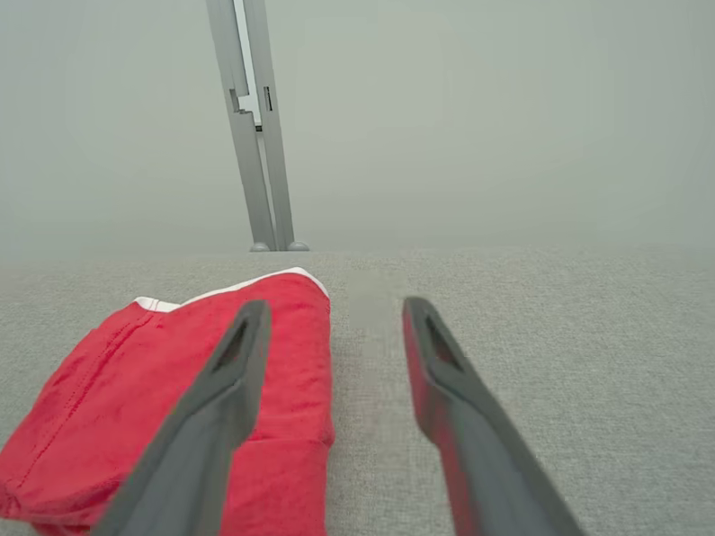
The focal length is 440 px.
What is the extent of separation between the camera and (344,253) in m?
0.458

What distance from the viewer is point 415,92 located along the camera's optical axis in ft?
2.185

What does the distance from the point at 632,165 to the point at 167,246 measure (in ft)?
2.585

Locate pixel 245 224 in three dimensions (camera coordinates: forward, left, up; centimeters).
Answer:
(78.0, 20.0, 7.8)

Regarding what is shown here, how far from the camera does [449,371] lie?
0.283 feet

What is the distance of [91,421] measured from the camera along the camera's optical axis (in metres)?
0.206

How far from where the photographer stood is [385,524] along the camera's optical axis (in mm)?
203

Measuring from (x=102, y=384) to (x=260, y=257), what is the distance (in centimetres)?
24.8

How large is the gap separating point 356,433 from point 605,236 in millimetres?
667

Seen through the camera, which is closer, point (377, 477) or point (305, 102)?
point (377, 477)

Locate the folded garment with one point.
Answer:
(103, 422)

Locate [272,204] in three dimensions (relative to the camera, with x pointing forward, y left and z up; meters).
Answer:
(0.765, 0.150, 0.110)

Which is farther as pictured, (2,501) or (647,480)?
(647,480)

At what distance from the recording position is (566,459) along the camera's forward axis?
23.2cm

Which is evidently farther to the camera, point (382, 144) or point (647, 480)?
point (382, 144)

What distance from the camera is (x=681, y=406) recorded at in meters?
0.262

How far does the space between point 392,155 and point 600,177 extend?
32.1cm

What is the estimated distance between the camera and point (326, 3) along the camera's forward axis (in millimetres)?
615
